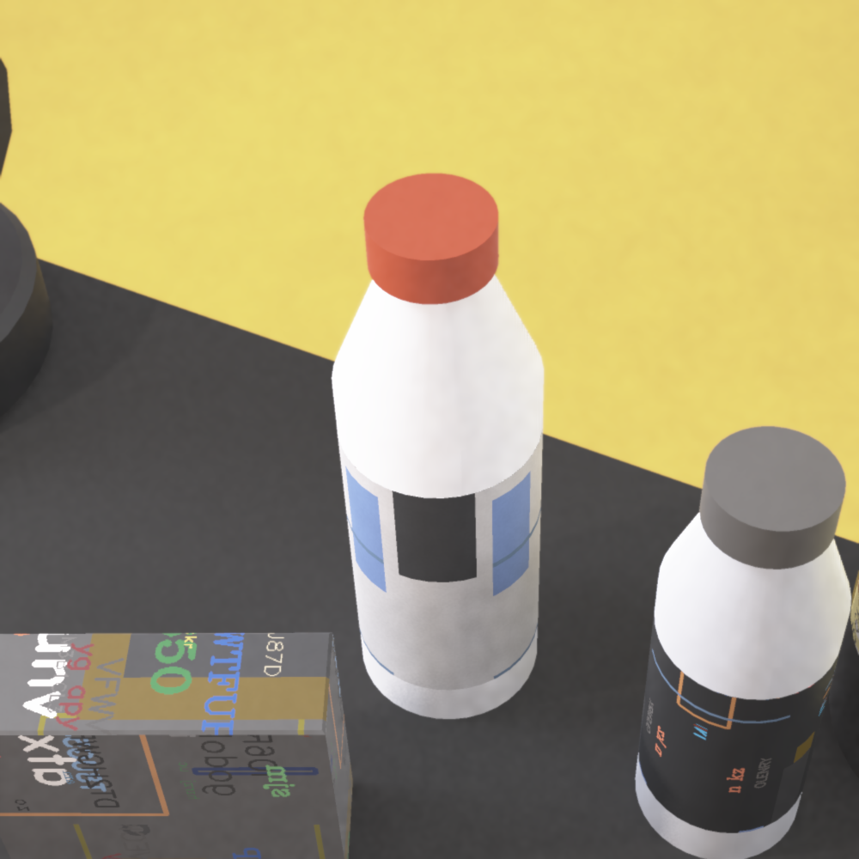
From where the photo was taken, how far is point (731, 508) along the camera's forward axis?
1.116ft

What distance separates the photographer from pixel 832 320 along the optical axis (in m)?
1.638

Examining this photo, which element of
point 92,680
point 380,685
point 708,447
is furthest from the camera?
point 708,447

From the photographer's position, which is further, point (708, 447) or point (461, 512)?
point (708, 447)

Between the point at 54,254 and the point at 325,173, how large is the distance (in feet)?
1.042

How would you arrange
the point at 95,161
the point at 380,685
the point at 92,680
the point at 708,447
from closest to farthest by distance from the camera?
the point at 92,680 → the point at 380,685 → the point at 708,447 → the point at 95,161

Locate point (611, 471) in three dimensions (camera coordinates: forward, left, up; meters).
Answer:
(0.520, -0.059, -0.013)

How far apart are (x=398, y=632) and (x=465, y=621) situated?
0.067 feet

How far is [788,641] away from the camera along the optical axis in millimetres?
357

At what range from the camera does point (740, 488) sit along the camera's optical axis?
0.344 meters

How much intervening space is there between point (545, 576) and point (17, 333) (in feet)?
0.635

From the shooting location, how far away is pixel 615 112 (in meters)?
1.888

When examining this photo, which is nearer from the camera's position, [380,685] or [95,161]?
[380,685]

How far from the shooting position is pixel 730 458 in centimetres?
35.0

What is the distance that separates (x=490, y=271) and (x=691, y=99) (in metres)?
1.611

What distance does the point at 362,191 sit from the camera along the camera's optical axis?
71.09 inches

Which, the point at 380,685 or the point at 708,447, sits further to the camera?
the point at 708,447

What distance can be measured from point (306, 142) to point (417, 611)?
1.504 m

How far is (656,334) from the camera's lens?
5.359 feet

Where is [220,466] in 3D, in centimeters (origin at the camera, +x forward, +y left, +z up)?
(52.7, 6.9, -1.2)

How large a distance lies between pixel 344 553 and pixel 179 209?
1349 mm

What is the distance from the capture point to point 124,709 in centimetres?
38.0

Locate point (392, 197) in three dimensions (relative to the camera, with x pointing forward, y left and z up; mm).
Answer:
(360, 8, 52)
